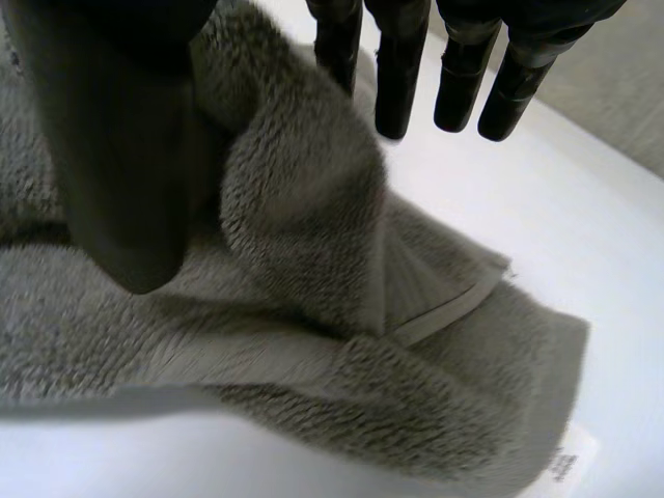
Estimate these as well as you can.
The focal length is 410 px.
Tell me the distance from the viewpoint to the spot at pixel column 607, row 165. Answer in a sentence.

The distance between the lens and the spot at pixel column 607, row 165 is 48.0 cm.

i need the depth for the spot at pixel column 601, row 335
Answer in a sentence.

The spot at pixel column 601, row 335 has a depth from the camera of 24.7 cm.

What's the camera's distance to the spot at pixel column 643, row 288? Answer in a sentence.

The spot at pixel column 643, row 288 sits 29.6 cm from the camera.

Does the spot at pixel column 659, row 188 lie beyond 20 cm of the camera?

Yes.

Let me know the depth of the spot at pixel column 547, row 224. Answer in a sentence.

The spot at pixel column 547, row 224 appears at a camera distance of 32.4 cm.

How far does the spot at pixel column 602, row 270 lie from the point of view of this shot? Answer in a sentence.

The camera is separated from the spot at pixel column 602, row 270 by 29.9 cm.

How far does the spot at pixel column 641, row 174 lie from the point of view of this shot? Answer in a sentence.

The camera's distance to the spot at pixel column 641, row 174 comes out to 49.6 cm.

